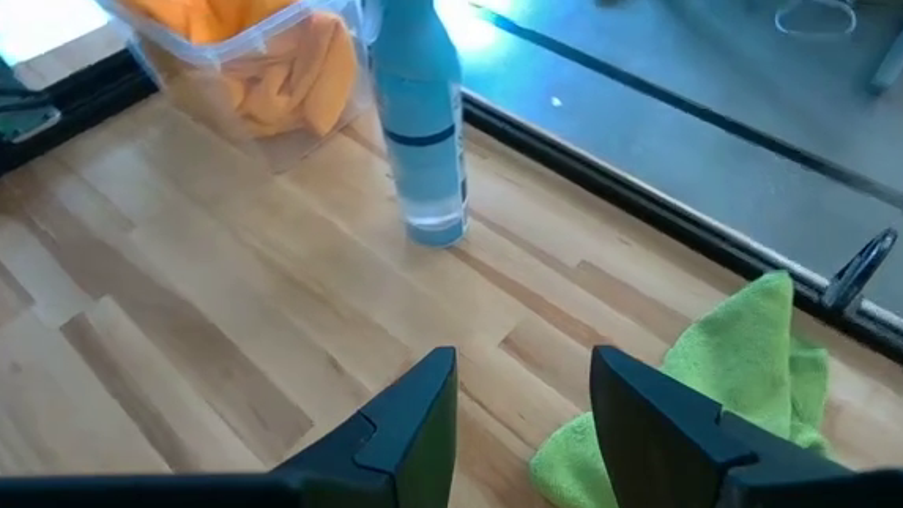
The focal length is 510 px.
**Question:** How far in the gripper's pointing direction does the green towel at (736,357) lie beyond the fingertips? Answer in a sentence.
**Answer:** In the pointing direction, the distance still to close between the jaws and the green towel at (736,357) is 22.6 cm.

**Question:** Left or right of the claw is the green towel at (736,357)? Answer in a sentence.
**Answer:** With respect to the fingers, the green towel at (736,357) is located on the right.

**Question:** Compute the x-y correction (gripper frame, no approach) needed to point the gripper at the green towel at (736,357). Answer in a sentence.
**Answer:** To center the green towel at (736,357) on the tool axis, the gripper moves 17.0 cm right and 12.3 cm down.

